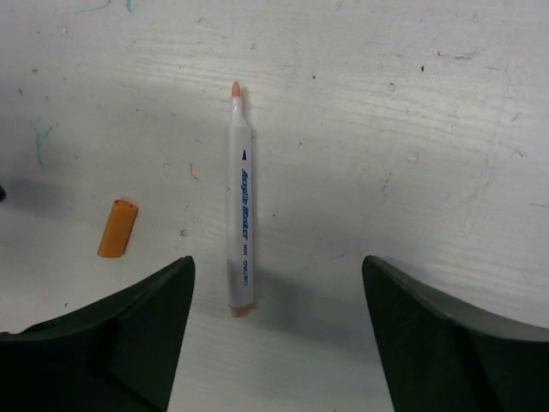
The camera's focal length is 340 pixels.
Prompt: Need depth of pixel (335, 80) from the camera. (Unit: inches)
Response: Around 5.9 in

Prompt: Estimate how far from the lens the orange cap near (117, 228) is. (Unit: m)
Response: Around 0.177 m

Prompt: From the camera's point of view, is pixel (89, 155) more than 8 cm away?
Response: Yes

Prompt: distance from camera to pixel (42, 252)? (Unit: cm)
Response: Around 20.0 cm

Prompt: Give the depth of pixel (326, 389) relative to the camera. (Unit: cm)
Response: Around 17.0 cm

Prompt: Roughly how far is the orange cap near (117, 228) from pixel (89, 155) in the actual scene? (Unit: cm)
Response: Around 4.4 cm

